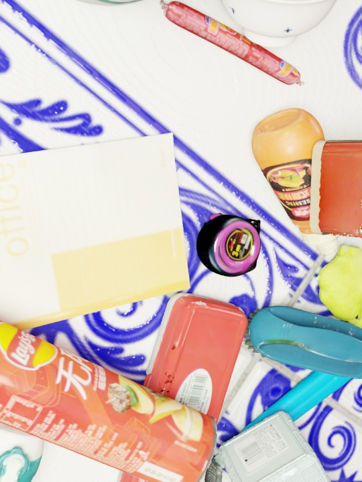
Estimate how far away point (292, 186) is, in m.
0.551
